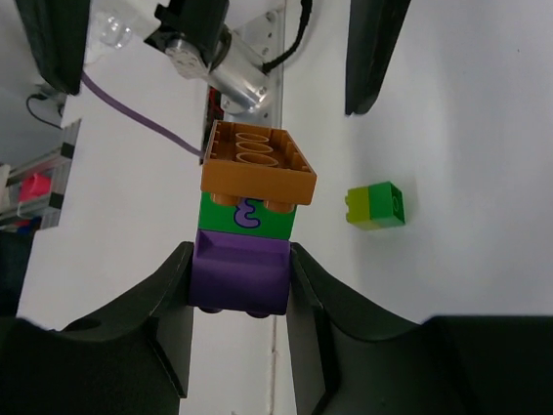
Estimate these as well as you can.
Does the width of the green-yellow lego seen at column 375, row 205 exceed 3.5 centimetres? Yes
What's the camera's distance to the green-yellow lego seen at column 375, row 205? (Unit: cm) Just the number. 32.4
